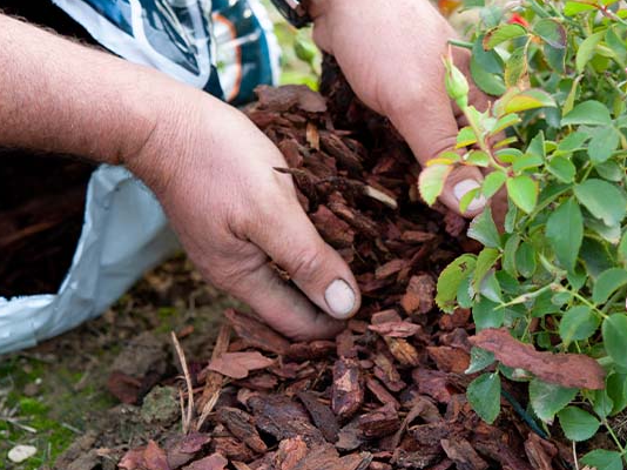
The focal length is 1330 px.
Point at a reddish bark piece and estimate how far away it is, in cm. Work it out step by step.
Position in the image: (541, 361)
Edges: (471, 336), (605, 382)
Span in the image = √((605 − 471)² + (382 − 336)²) = 142 px
True span ≈ 7.8 cm
Depth = focal length × true span ÷ span in the image = 1330 × 7.8 ÷ 142 = 73.1 cm
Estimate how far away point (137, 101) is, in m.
0.906
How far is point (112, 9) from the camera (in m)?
0.980
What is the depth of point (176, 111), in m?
0.913
